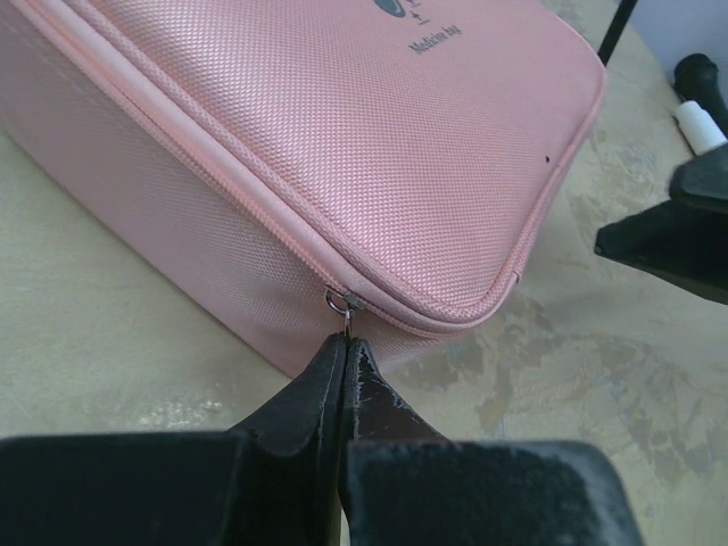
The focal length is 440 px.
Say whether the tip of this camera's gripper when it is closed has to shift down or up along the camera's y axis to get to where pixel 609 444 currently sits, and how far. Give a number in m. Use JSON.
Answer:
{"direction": "down", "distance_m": 0.078}

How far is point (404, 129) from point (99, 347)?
0.466 feet

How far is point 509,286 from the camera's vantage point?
14.9cm

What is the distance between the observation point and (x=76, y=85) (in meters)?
0.134

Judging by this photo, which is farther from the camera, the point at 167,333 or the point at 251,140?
the point at 167,333

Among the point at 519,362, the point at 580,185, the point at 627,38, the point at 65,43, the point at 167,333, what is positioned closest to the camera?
the point at 65,43

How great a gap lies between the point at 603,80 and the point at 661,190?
0.251m

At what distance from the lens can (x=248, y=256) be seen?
0.471 ft

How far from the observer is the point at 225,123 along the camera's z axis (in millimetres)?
124

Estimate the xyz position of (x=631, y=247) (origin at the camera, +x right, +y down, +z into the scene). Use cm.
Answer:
(12.5, -1.4, 21.1)

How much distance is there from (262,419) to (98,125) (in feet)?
0.385

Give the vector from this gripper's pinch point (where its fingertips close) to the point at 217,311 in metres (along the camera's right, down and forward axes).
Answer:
(-0.056, -0.010, 0.037)

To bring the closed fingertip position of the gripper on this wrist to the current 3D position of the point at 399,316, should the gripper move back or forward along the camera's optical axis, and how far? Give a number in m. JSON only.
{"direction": "back", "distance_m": 0.020}

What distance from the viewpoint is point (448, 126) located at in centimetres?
16.6

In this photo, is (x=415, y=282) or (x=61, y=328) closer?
(x=415, y=282)

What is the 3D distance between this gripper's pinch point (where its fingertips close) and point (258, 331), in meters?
0.048

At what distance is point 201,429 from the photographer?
0.178m

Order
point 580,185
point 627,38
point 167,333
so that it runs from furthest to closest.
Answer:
1. point 627,38
2. point 580,185
3. point 167,333

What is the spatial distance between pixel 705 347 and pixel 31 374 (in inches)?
17.69

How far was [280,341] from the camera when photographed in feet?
0.572

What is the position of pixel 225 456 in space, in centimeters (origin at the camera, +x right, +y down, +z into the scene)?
(-1.1, 1.4, 3.4)

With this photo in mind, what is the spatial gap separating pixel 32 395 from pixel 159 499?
0.543 ft

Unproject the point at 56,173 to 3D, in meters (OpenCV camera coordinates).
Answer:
(-0.131, -0.043, 0.182)

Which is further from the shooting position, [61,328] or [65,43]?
[61,328]

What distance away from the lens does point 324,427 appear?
0.259 ft

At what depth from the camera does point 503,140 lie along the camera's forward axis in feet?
0.590

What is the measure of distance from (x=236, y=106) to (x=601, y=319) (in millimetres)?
291
